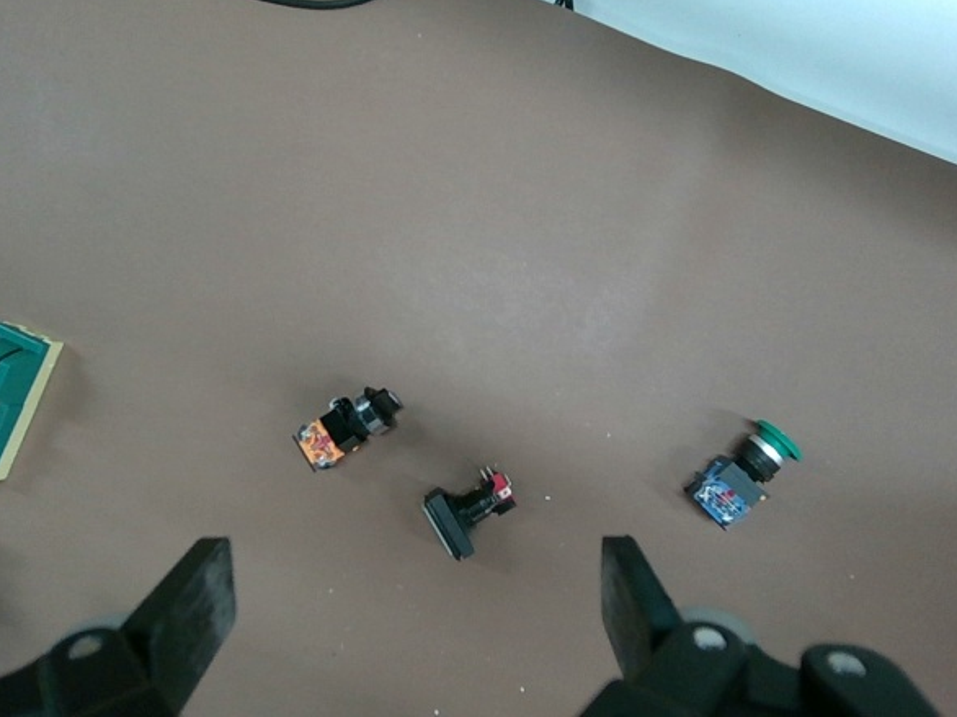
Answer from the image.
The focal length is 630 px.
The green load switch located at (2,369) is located 44.4 cm from the end effector's fingertips.
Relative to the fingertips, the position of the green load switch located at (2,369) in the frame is higher.
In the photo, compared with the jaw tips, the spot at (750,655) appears lower.
